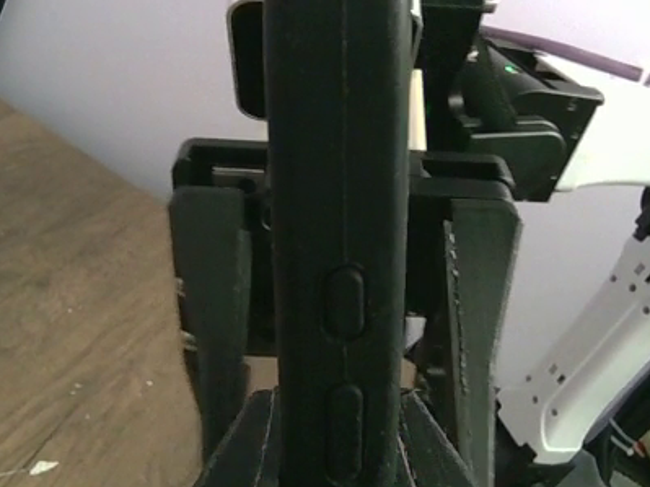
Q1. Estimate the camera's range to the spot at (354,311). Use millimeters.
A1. 65 millimeters

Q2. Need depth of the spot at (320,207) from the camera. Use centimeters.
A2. 6.1 centimeters

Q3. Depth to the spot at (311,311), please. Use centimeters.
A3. 6.5 centimeters

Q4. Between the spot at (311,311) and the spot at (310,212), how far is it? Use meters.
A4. 0.010 meters

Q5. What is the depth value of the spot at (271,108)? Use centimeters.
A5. 5.9 centimeters

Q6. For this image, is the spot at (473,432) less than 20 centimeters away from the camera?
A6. yes

